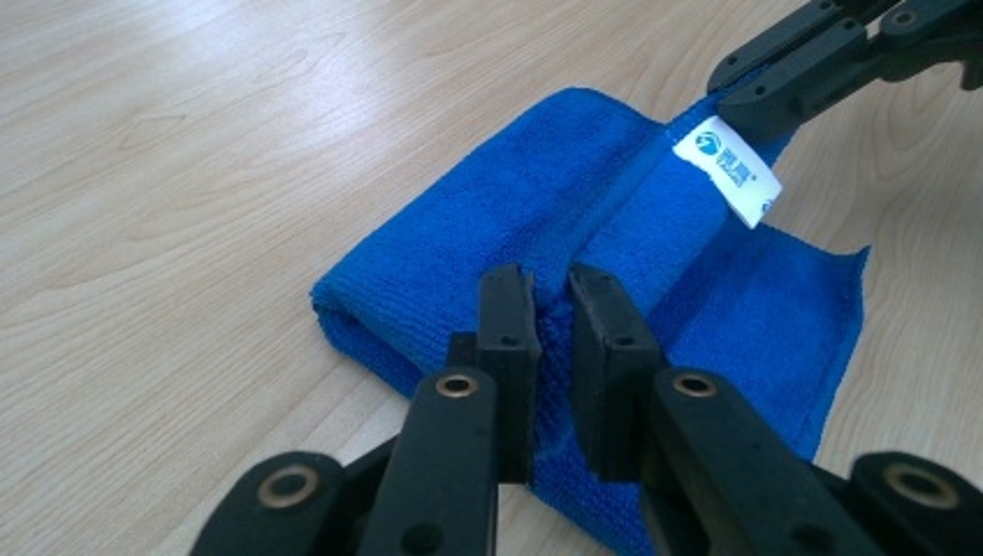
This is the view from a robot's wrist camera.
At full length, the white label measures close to 3.3 centimeters.
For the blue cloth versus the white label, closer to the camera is the white label.
